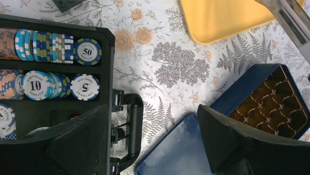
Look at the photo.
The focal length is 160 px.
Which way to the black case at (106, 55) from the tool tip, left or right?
Left
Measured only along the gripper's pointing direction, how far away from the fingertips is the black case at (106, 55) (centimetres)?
10.6 centimetres
